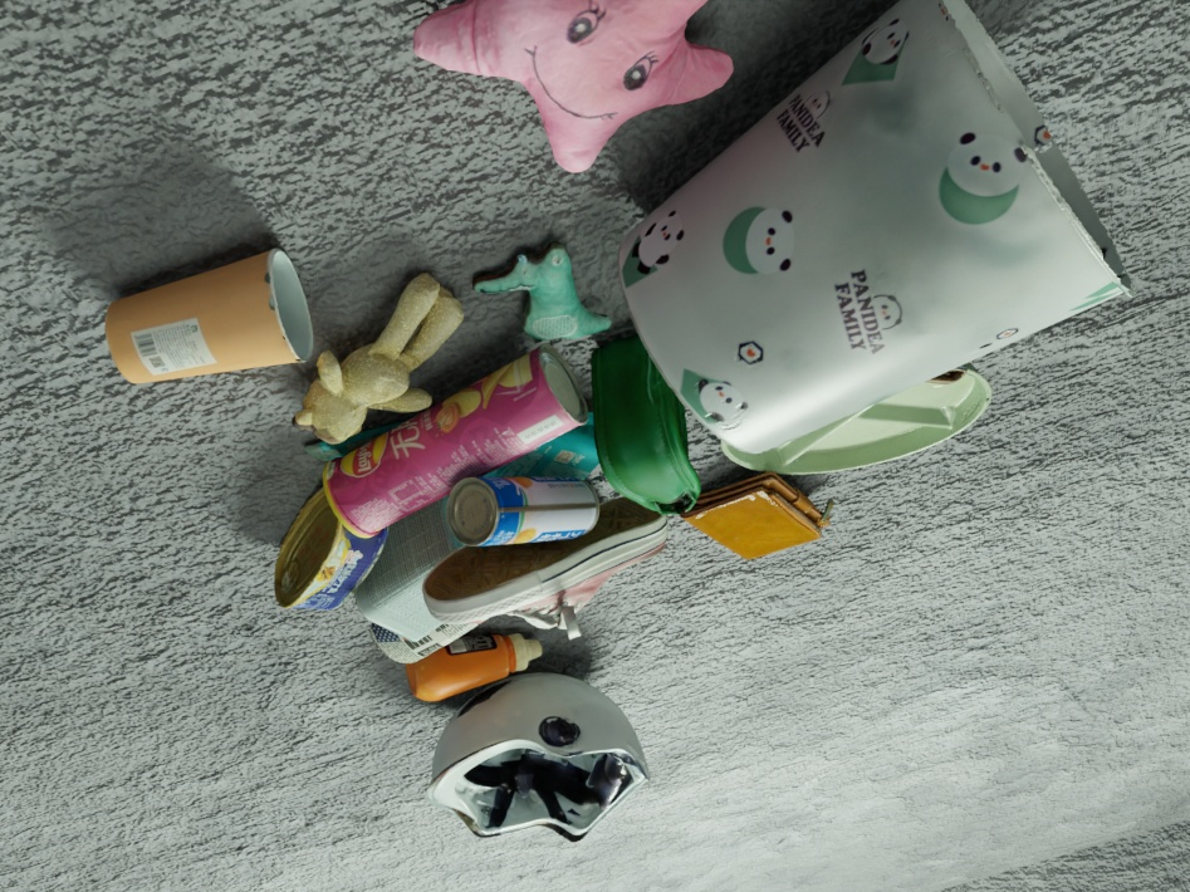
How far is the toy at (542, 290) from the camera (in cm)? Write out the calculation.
Opposite edges: (517, 255), (572, 340)
Physical size ≈ 7.5 cm
Apparent size = √((572 - 517)² + (340 - 255)²) = 101 px
Focal length ≈ 1150 px
Distance from the camera = focal length · physical size / apparent size = 1150 · 7.5 / 101 = 85.4 cm
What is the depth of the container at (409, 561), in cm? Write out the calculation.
Opposite edges: (447, 499), (377, 625)
Physical size ≈ 13.2 cm
Apparent size = √((447 - 377)² + (625 - 499)²) = 144 px
Distance from the camera = focal length · physical size / apparent size = 1150 · 13.2 / 144 = 105.4 cm
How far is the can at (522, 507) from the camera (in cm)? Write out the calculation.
Opposite edges: (445, 511), (600, 511)
Physical size ≈ 12.4 cm
Apparent size = 600 - 445 = 155 px
Distance from the camera = focal length · physical size / apparent size = 1150 · 12.4 / 155 = 92.0 cm
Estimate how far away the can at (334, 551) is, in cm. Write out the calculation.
Opposite edges: (339, 518), (280, 605)
Physical size ≈ 9.3 cm
Apparent size = √((339 - 280)² + (605 - 518)²) = 105 px
Distance from the camera = focal length · physical size / apparent size = 1150 · 9.3 / 105 = 101.9 cm
